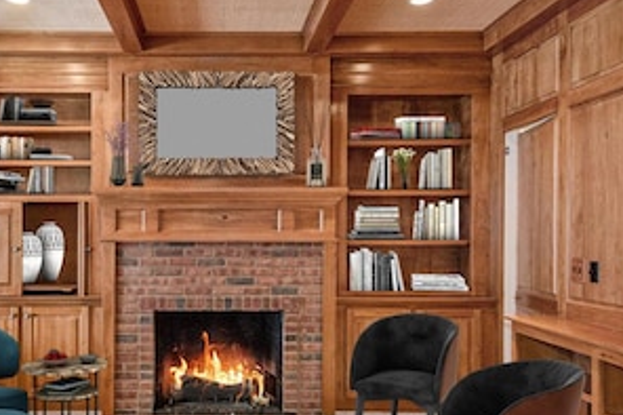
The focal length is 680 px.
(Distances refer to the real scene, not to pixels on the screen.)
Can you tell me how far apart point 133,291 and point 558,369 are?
2.99 meters

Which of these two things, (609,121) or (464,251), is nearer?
(609,121)

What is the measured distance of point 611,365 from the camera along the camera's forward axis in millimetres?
3482

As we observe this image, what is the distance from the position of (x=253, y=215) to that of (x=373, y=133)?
119 cm

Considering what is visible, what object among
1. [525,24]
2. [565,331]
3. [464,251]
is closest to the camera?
[565,331]

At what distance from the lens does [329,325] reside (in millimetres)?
5153

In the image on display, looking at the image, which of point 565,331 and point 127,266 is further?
point 127,266

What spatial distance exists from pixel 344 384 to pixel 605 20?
3027 millimetres

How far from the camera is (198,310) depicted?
5.07m

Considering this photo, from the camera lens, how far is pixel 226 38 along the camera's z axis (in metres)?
5.09

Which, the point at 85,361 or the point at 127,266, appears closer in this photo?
the point at 85,361

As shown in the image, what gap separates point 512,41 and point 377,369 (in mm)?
2516

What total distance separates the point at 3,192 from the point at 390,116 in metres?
3.20

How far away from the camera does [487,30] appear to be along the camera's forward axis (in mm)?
5311

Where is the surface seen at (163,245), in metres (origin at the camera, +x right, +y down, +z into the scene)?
(-1.14, 0.29, 5.01)

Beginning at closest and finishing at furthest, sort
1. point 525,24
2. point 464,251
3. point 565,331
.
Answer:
point 565,331
point 525,24
point 464,251

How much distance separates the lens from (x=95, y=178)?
16.7 feet

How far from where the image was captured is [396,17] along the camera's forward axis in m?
4.89

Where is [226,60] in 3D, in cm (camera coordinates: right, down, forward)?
(-67, -112, 515)

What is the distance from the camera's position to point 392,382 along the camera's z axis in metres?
4.16

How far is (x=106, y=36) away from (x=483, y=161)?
3058mm

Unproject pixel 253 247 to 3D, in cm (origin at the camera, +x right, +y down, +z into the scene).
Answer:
(-46, 31, 511)

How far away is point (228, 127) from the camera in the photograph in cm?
510
